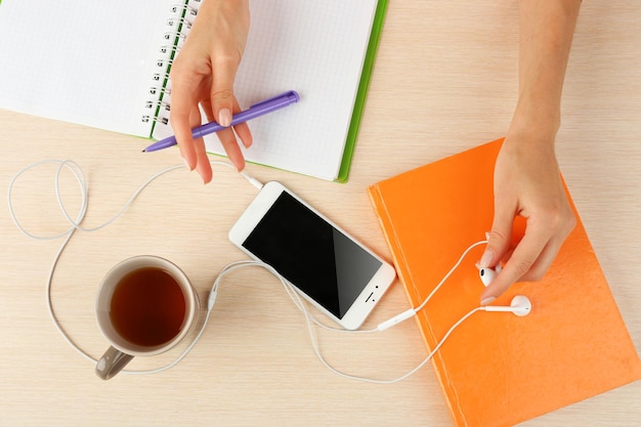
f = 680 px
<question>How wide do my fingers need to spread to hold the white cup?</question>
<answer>8.0 cm</answer>
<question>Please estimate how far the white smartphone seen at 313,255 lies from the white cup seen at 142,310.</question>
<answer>15.0 cm</answer>
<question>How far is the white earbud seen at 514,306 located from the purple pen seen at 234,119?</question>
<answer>28.1 cm</answer>
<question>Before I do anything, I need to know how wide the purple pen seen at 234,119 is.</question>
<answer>0.9 cm</answer>
